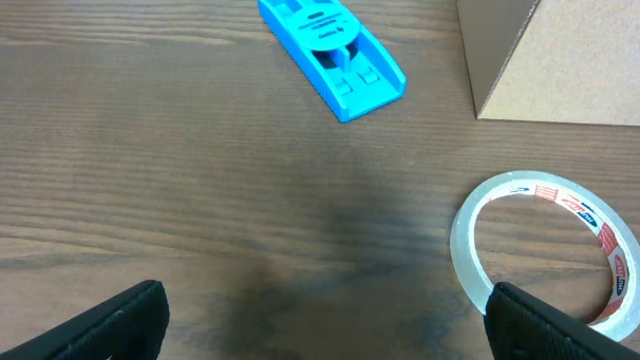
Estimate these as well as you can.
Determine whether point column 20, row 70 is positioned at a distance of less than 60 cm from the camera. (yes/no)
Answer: Yes.
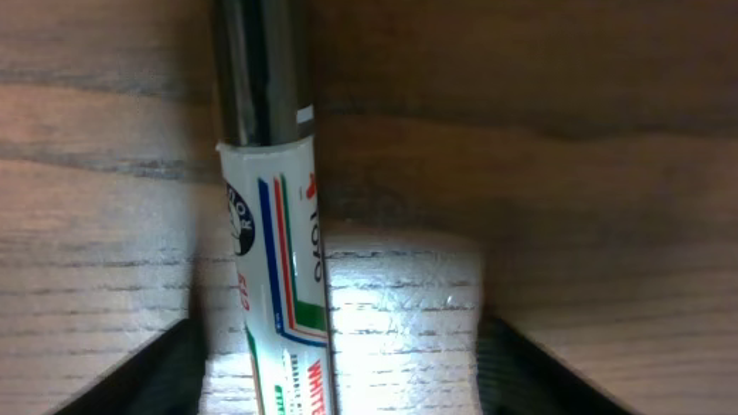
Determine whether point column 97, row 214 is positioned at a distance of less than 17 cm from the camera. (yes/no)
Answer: Yes.
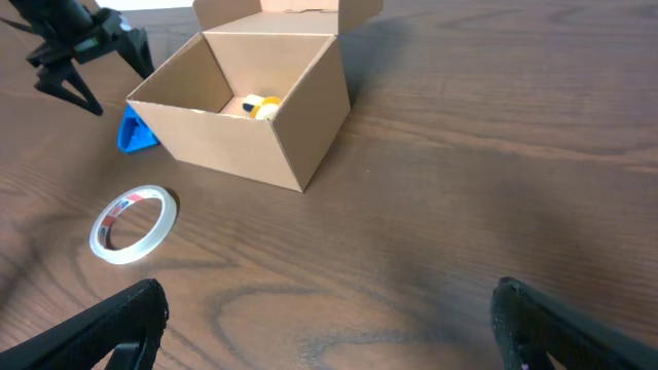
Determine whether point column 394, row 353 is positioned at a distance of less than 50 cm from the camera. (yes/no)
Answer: Yes.
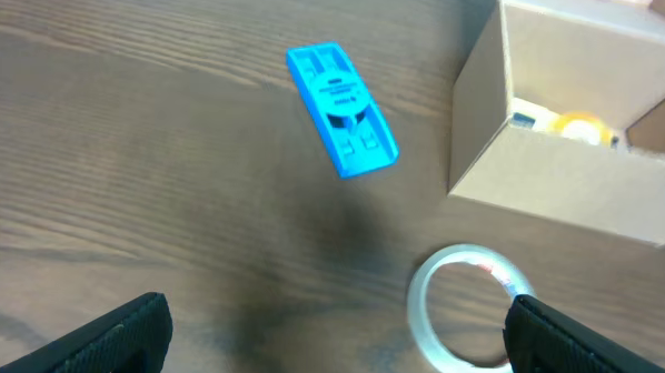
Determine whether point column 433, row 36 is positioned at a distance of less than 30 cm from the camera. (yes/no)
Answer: No.
